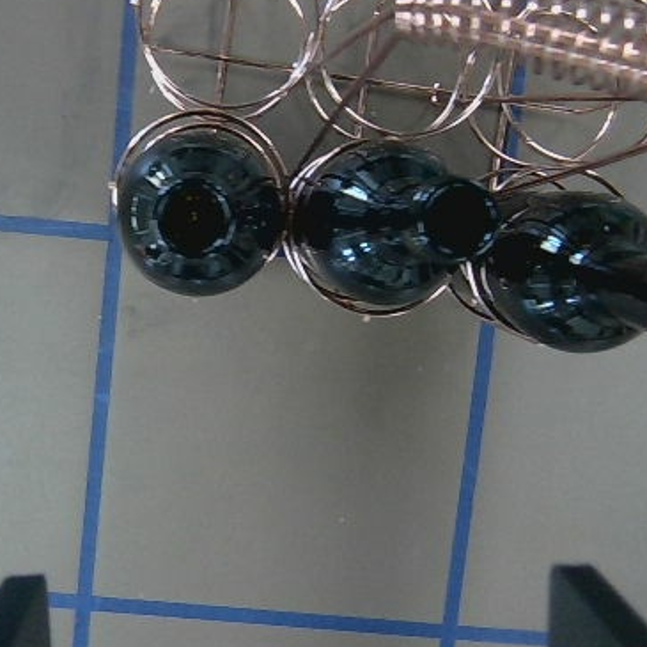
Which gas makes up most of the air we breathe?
Nitrogen
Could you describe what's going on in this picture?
Three dark, glossy bottles sit in a row in a coppery wire rack, seen from above. The rack's other visible rings are empty, and a coil-wrapped bar crosses the top right. The grey surface below is marked with a grid of blue lines, and two dark gripper tips show at the bottom corners.
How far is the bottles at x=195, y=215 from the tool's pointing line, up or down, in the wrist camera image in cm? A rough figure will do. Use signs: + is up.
7
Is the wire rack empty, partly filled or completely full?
Partly filled
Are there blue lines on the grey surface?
Yes, there are
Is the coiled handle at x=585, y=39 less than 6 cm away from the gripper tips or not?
No.
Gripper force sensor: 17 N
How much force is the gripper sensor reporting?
The gripper force sensor reads 17 N.
